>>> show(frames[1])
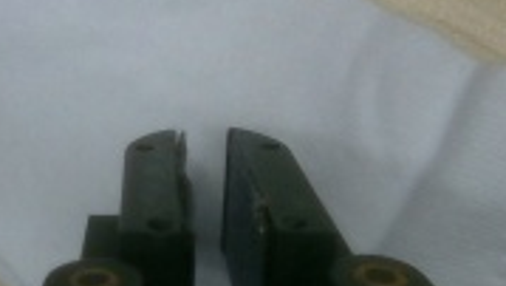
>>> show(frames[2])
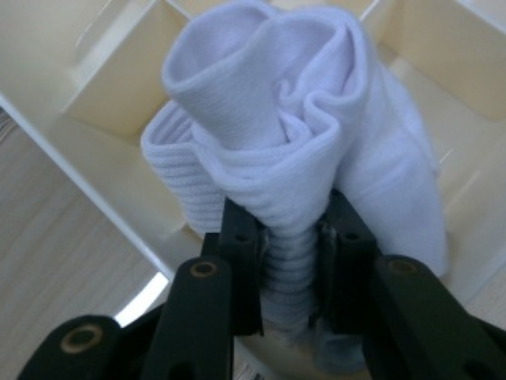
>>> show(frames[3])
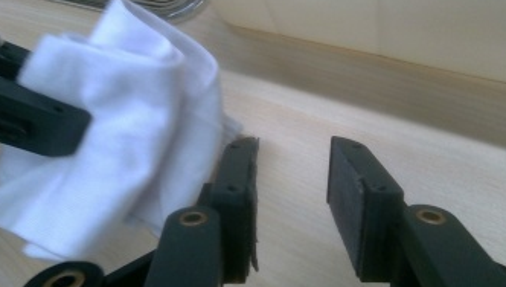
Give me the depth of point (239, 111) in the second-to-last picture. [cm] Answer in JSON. {"value_cm": 8}
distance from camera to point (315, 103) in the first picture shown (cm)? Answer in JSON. {"value_cm": 12}
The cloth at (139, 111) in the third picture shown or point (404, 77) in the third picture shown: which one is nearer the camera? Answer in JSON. {"value": "cloth at (139, 111) in the third picture shown"}
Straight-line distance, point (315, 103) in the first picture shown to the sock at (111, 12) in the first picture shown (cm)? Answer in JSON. {"value_cm": 5}
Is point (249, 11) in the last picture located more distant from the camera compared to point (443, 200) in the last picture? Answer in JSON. {"value": true}
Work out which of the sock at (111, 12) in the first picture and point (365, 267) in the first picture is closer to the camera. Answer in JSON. {"value": "point (365, 267) in the first picture"}
